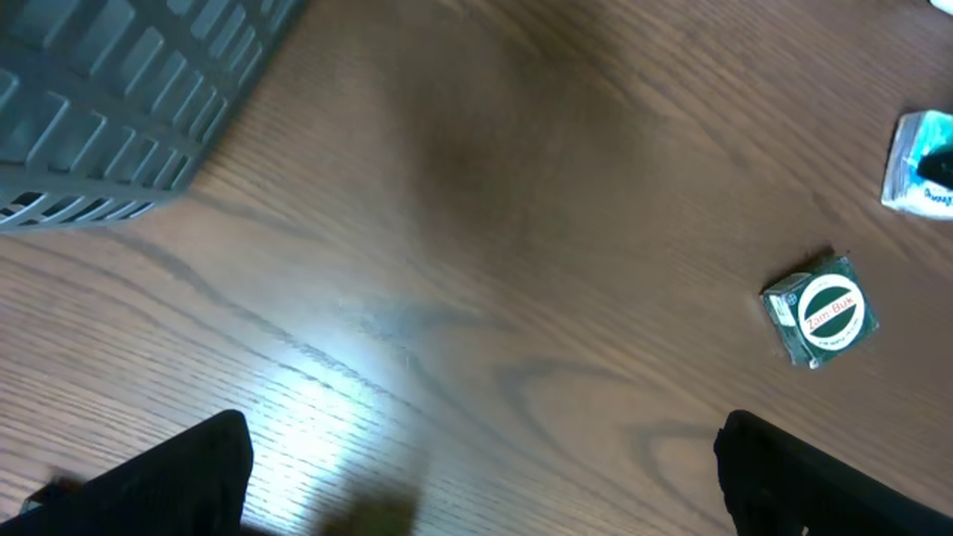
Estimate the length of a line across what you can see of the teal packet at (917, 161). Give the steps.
Physical span ≈ 7.8 cm
Edge pixels: (917, 113), (917, 215)
Span in the image = 215 - 113 = 102 px
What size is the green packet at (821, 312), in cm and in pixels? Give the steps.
Physical span ≈ 6.7 cm
Edge pixels: (779, 333), (862, 293)
Span in the image = √((862 - 779)² + (333 - 293)²) = 92 px
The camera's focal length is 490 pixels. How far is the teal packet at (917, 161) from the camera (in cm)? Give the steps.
Depth = focal length × physical span / span in the image = 490 × 7.8 / 102 = 37.5 cm
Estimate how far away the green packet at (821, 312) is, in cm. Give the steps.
Depth = focal length × physical span / span in the image = 490 × 6.7 / 92 = 35.7 cm
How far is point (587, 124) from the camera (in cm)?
34.7
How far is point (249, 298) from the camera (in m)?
0.315
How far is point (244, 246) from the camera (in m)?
0.314
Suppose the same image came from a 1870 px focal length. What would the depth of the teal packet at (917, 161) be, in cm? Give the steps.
Depth = focal length × physical span / span in the image = 1870 × 7.8 / 102 = 143.0 cm
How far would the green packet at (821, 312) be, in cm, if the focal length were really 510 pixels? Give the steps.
Depth = focal length × physical span / span in the image = 510 × 6.7 / 92 = 37.1 cm
